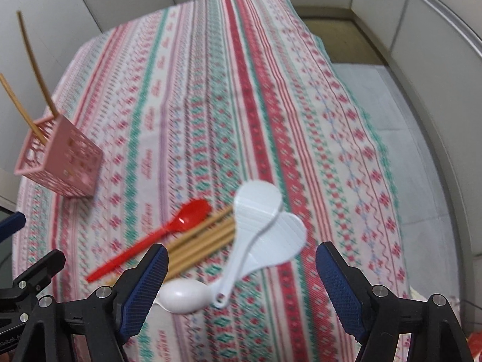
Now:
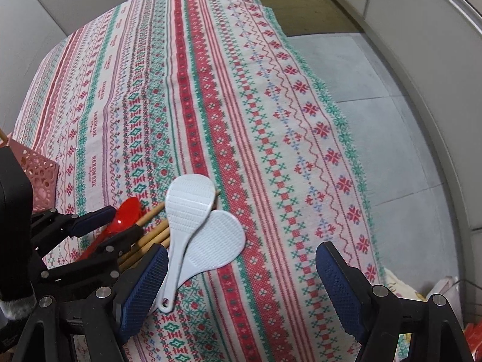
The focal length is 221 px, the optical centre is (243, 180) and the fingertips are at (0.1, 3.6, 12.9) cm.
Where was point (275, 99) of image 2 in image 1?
[331, 122]
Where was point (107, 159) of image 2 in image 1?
[165, 154]
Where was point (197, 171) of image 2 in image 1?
[262, 177]
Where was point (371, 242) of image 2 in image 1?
[401, 249]
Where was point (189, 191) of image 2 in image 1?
[258, 196]
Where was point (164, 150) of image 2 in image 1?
[230, 153]
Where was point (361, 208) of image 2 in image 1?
[396, 221]
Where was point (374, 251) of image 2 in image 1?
[403, 256]
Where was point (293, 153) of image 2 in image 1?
[346, 170]
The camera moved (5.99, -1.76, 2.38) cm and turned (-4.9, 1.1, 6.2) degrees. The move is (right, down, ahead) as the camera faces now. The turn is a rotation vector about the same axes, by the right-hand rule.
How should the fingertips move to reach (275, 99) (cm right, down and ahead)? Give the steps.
Match in image 1: (331, 122)
Lens distortion: too large to triangulate
Depth by eye ≈ 22.2 cm
Right of the camera ≈ 3.4 cm
Down from the camera ≈ -8.7 cm
From the fingertips = (right, down, depth) − fingertips = (3.4, -8.7, 22.2) − (0.1, 3.6, 12.9) = (3.3, -12.3, 9.3) cm
Would the fingertips close on that exact spot? no
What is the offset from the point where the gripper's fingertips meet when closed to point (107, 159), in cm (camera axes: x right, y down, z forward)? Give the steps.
Match in image 1: (165, 154)
Lens distortion: too large to triangulate
Depth by eye ≈ 22.9 cm
Right of the camera ≈ -16.5 cm
Down from the camera ≈ -2.6 cm
From the fingertips = (right, down, depth) − fingertips = (-16.5, -2.6, 22.9) − (0.1, 3.6, 12.9) = (-16.6, -6.2, 10.0) cm
Would the fingertips close on that exact spot? no
